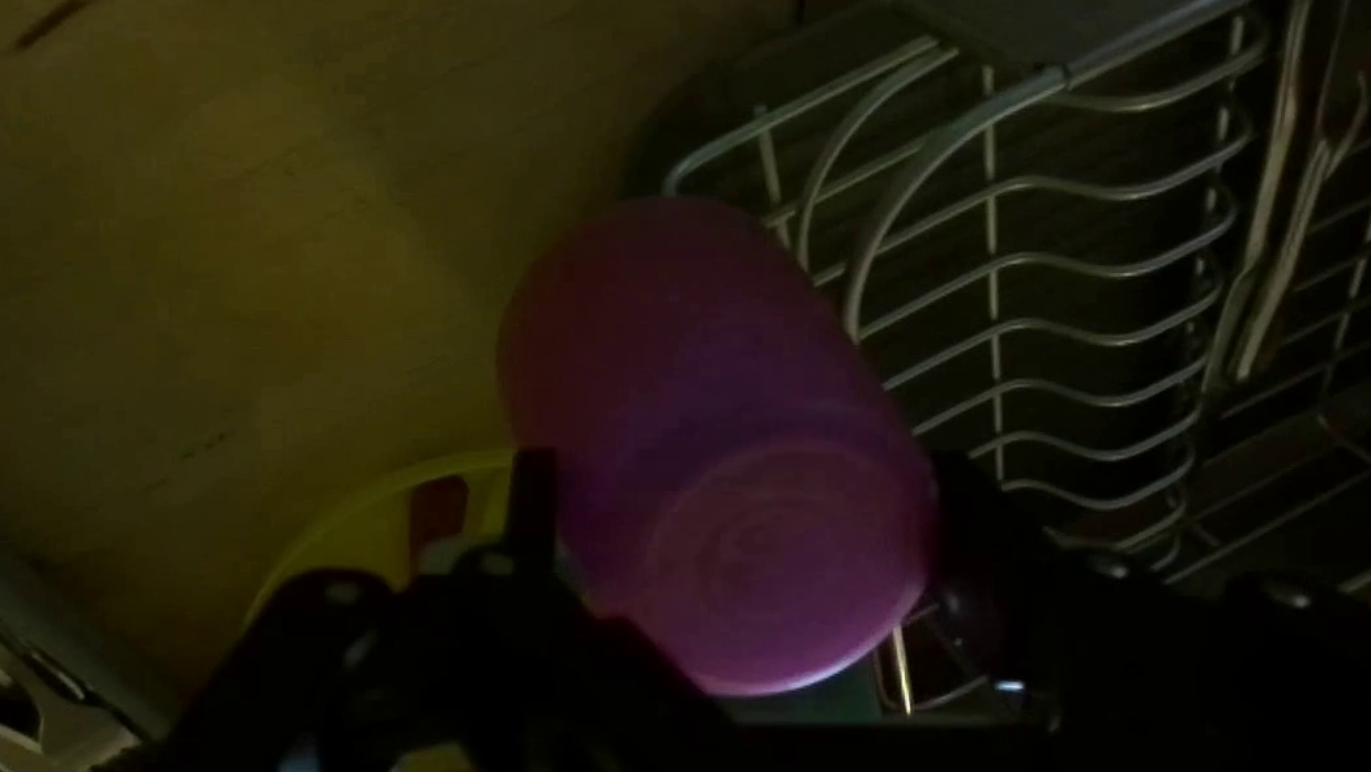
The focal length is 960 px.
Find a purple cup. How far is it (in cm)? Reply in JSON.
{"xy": [747, 490], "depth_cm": 14.5}
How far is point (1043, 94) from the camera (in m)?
0.202
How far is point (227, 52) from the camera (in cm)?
25.9
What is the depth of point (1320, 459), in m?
0.455
